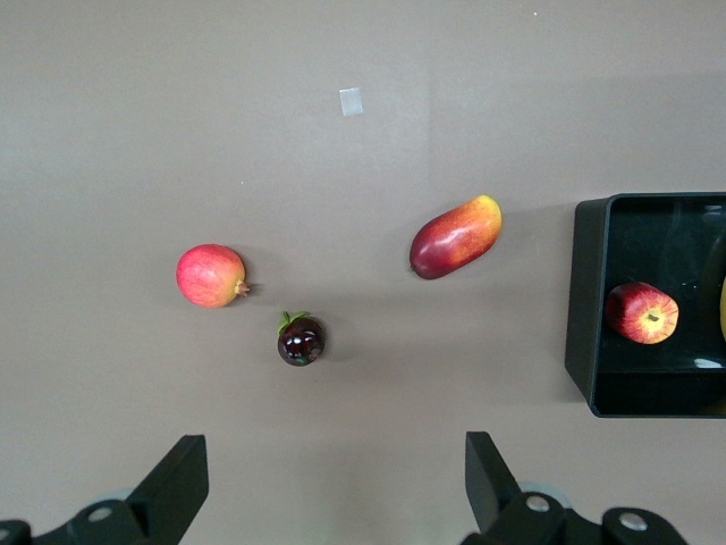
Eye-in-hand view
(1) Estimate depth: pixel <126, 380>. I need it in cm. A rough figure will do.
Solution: approximately 61 cm
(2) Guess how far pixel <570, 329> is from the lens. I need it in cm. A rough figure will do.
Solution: approximately 55 cm
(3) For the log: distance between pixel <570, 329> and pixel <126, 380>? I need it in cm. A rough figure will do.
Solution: approximately 60 cm
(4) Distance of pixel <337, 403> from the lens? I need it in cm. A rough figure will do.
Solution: approximately 60 cm
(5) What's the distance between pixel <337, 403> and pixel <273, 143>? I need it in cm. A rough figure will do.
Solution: approximately 35 cm
